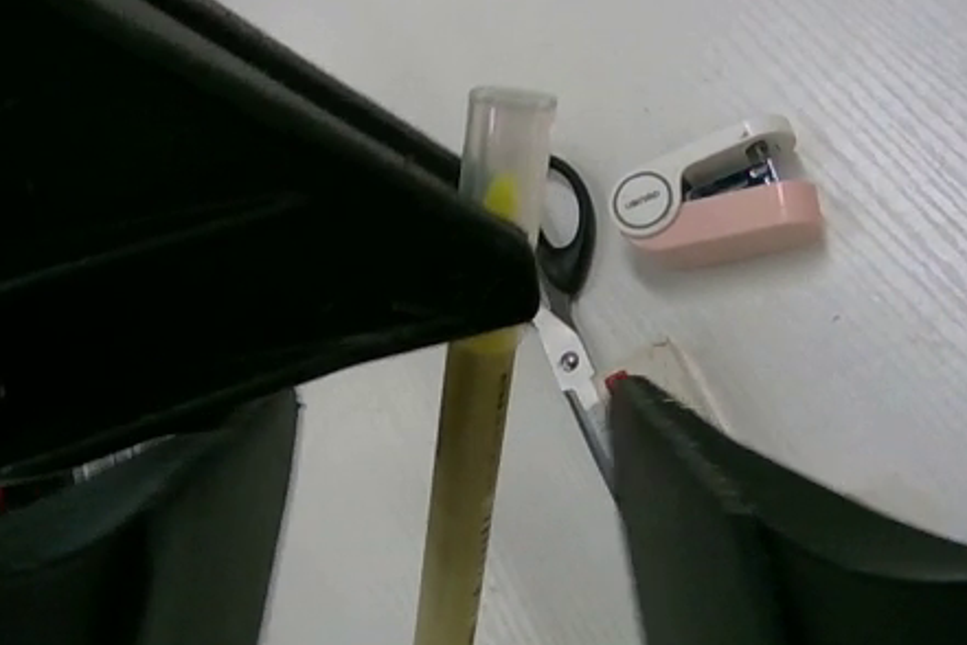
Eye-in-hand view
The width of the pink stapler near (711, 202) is 2.1 inches.
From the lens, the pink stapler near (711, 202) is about 11.3 inches away.
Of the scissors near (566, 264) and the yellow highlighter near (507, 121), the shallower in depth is the yellow highlighter.
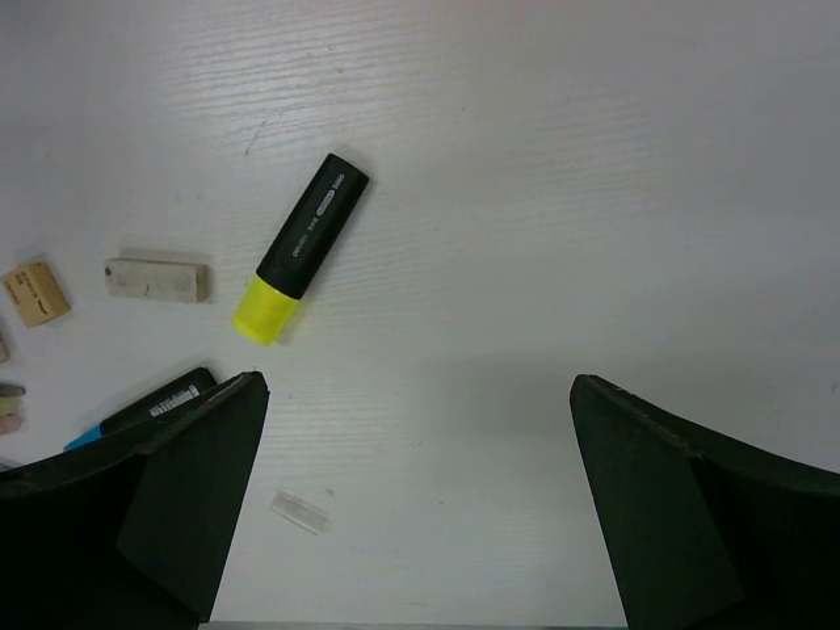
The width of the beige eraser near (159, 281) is 0.8 inches.
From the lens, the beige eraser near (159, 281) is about 10.9 inches away.
